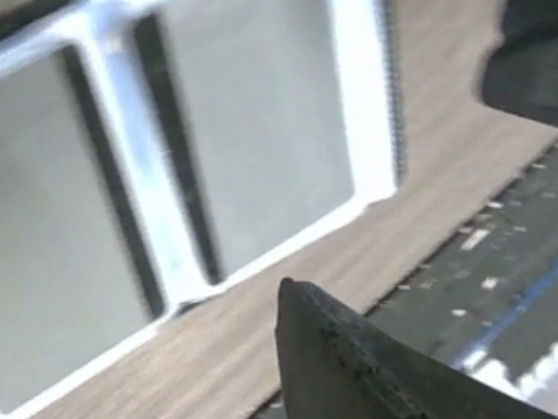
What distance separates the surface at (124, 89) from the camera?
=> 18.3 centimetres
How far does the surface at (29, 412) lie from the point of view of this shot?
=> 20.9 centimetres
Depth check: which is nearer the camera, the surface at (111, 372) or the surface at (149, 164)?
=> the surface at (149, 164)
Kindly provide the distance between the surface at (181, 252) and the surface at (124, 89).
=> 5.2 centimetres
Work out how far the surface at (284, 64) is from the camera's viewpoint.
=> 21.1 centimetres
What distance separates the surface at (181, 252) from the camera?
=> 21.6 centimetres
